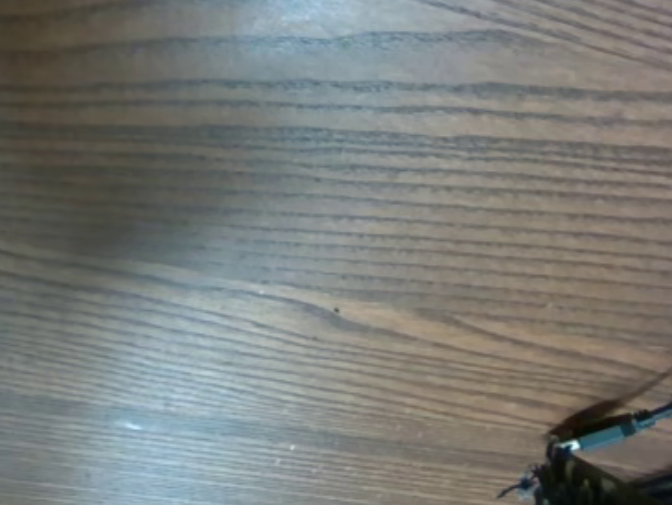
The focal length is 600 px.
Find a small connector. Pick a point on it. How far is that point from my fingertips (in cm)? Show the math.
Where the fingertips would meet: at (246, 480), depth ≈ 9.5 cm
Small connector: at (612, 430), depth ≈ 30.8 cm
Ahead = object depth − fingertip depth = 30.8 − 9.5 = 21.3 cm
Right of the fingertips ≈ 18.7 cm
Down from the fingertips ≈ 5.0 cm
Distance = √(ahead² + right² + down²) = √(21.3² + 18.7² + 5.0²) = 28.8 cm
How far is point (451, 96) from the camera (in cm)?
23.3
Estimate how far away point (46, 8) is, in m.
0.207
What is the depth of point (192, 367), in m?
0.272
